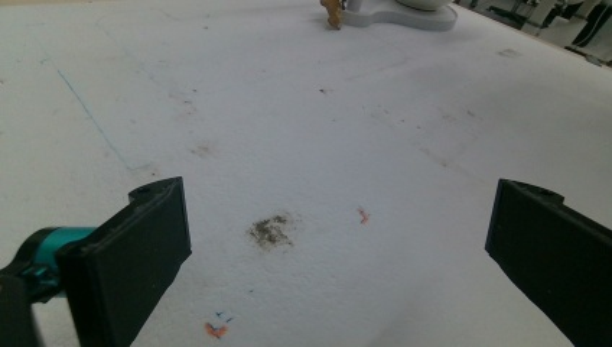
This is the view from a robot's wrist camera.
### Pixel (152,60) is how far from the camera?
Pixel (152,60) is at a depth of 27.0 cm.

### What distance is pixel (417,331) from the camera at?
Pixel (417,331) has a depth from the camera of 14.4 cm.

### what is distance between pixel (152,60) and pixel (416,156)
The actual distance between pixel (152,60) and pixel (416,156) is close to 23.6 cm.

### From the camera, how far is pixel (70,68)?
Along the camera's viewing axis, pixel (70,68) is 24.0 cm out.

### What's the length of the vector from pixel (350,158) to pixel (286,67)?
Pixel (350,158) and pixel (286,67) are 13.2 cm apart.

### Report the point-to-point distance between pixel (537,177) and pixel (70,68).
Between pixel (537,177) and pixel (70,68), the distance is 37.6 cm.

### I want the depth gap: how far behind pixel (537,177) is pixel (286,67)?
Relative to the camera, pixel (286,67) is deeper than pixel (537,177) by 5.5 cm.

